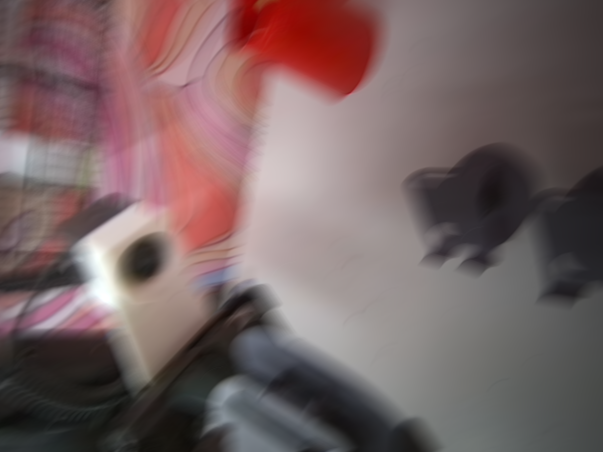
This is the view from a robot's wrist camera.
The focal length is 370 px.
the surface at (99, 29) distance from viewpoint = 56 centimeters
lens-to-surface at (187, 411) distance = 18 centimeters
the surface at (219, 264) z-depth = 77 centimeters
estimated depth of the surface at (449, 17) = 39 centimeters
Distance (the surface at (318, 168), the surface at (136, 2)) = 39 centimeters
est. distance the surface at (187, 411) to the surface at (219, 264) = 60 centimeters
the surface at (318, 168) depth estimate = 54 centimeters
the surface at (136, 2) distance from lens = 61 centimeters
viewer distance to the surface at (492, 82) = 35 centimeters
